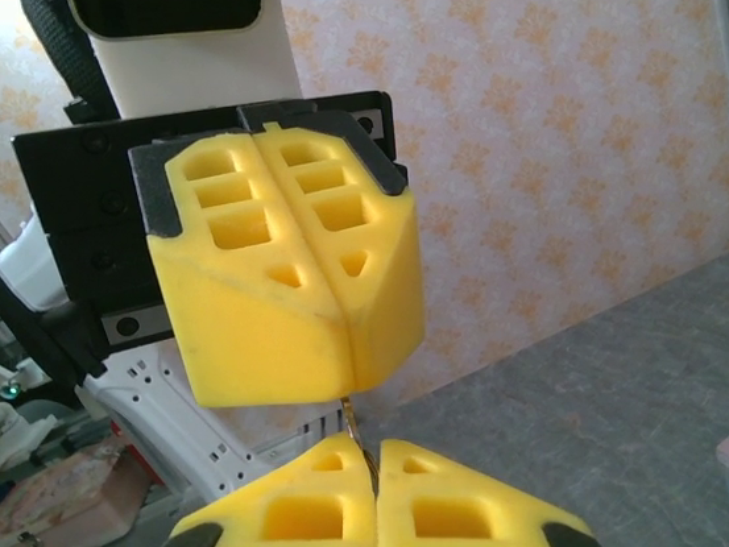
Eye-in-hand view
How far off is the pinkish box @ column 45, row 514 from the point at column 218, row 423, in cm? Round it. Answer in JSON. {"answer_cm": 53}
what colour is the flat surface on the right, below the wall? mottled grey
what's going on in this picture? two robot grippers with yellow fingers meet around a small thin item, with a patterned wall and a grey surface behind them.
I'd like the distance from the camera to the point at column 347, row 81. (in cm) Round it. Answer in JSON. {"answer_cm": 67}
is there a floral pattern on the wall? yes, the wall has a repeating flower pattern.
